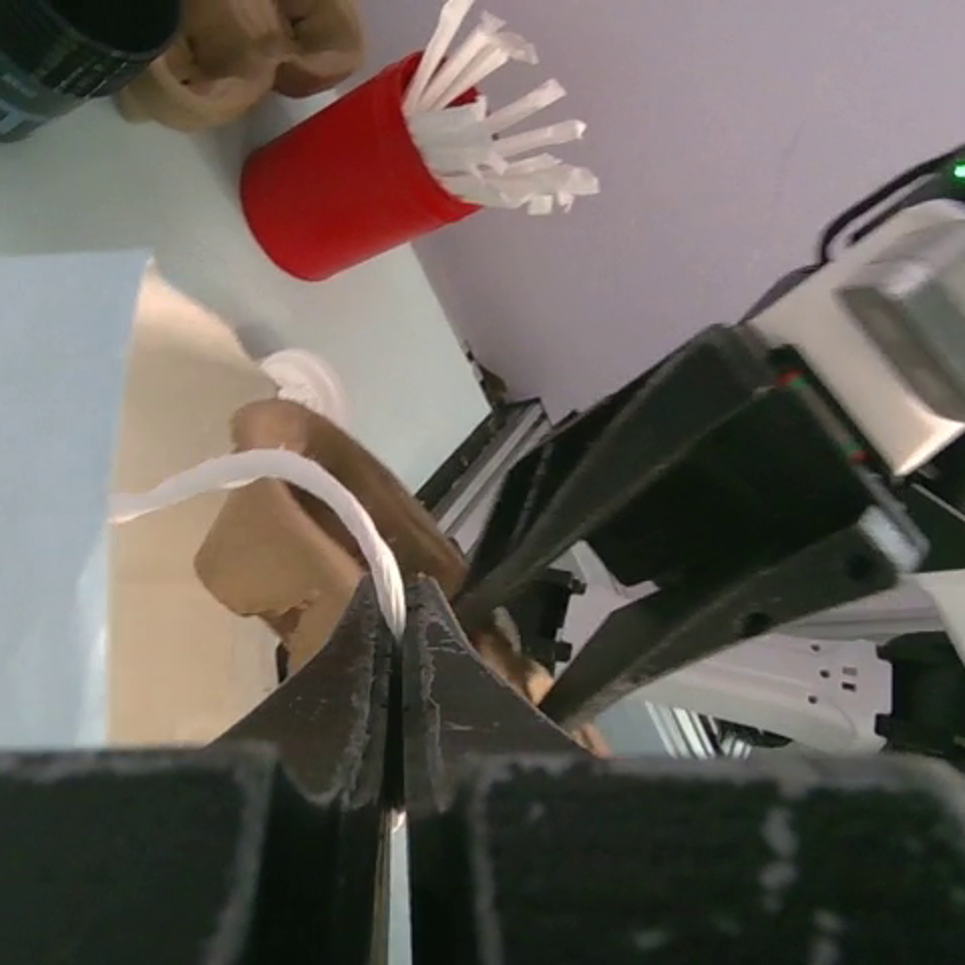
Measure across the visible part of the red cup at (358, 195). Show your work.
Actual span: about 9.8 cm
Edge pixels: (322, 111), (383, 251)
Apparent span = sqrt((383 - 322)^2 + (251 - 111)^2) = 153 px
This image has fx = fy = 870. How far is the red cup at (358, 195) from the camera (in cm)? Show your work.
Depth = focal length * actual span / apparent span = 870 * 9.8 / 153 = 55.7 cm
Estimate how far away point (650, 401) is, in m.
0.24
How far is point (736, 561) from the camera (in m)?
0.26
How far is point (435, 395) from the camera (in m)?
0.75
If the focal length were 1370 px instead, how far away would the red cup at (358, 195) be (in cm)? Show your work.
Depth = focal length * actual span / apparent span = 1370 * 9.8 / 153 = 87.8 cm
